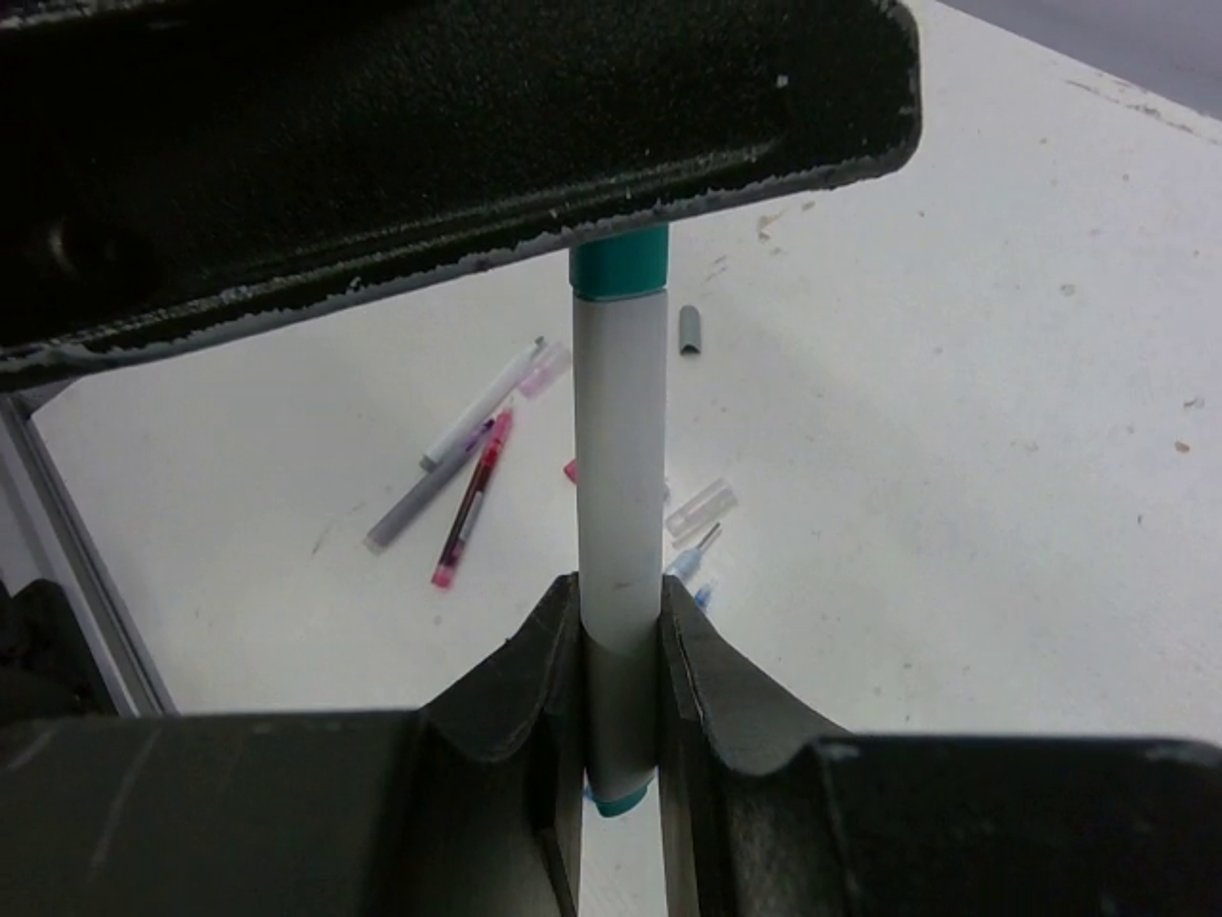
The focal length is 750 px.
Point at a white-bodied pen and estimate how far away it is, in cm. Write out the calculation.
Location: (621, 461)
Edges: (576, 519), (660, 521)
Size in the image = sqrt((660 - 576)^2 + (521 - 519)^2) = 84 px
Physical size: about 1.2 cm
Depth = focal length * physical size / size in the image = 750 * 1.2 / 84 = 10.7 cm
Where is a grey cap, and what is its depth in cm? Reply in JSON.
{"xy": [688, 331], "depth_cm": 45.4}
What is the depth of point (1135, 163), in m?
0.453
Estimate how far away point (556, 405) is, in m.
0.459
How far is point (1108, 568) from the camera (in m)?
0.359
